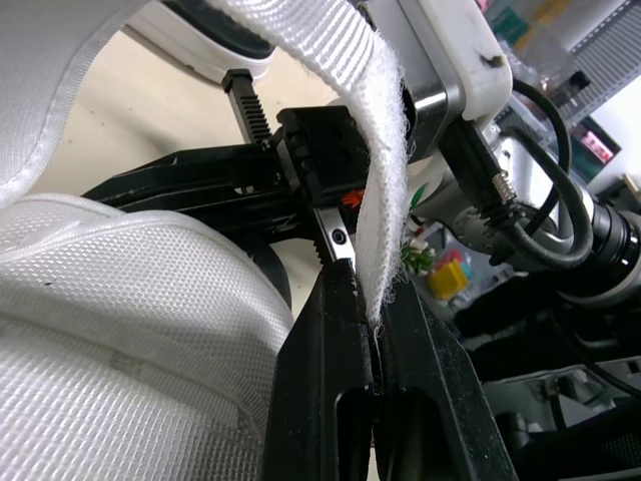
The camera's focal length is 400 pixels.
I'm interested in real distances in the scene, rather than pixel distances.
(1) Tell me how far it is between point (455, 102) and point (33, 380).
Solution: 108 millimetres
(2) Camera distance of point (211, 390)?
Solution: 83 millimetres
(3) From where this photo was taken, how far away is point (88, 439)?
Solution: 65 millimetres
